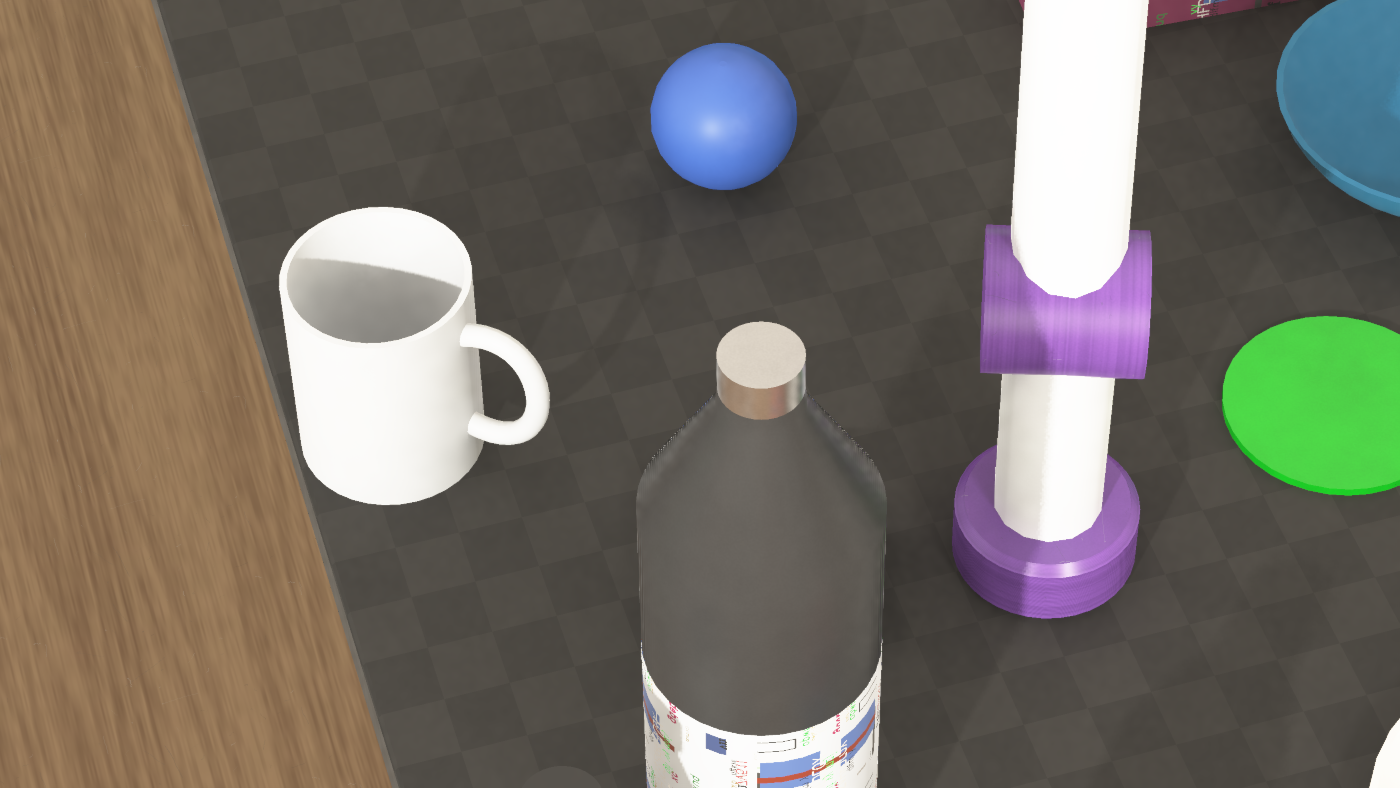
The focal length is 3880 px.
which farther the bottle located at (x=761, y=585) vs the ball located at (x=723, y=116) = ball
the mug located at (x=404, y=388) observed depth (metres) = 1.60
farthest of the point at (x=157, y=327) and the point at (x=947, y=395) = point at (x=157, y=327)
the point at (x=519, y=519) camera distance (metres) = 1.65
depth of the point at (x=361, y=668) (metres) = 1.61
the point at (x=1067, y=139) camera distance (metres) = 1.45
